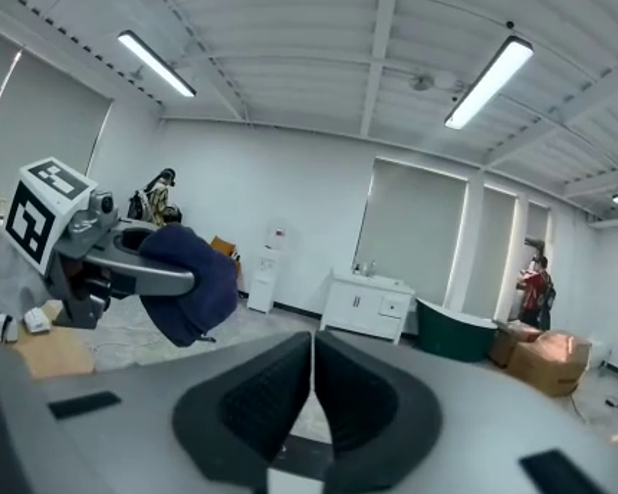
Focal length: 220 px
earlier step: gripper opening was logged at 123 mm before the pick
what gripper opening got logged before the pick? 123 mm
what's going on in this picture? it's a wide-angle view from a gripper in a white-walled room, with another gripper holding some fabric on the left and people and furniture in the background.
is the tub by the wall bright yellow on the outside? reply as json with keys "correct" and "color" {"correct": false, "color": "dark green"}
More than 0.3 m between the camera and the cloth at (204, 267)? no
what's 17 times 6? it's 102
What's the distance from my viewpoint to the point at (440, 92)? 1.67 m
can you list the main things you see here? there's a pair of dark gripper jaws, another gripper with black and white square markers, some dark fabric, a white cabinet, a tub, cardboard boxes, window blinds, ceiling lights and a couple of people.
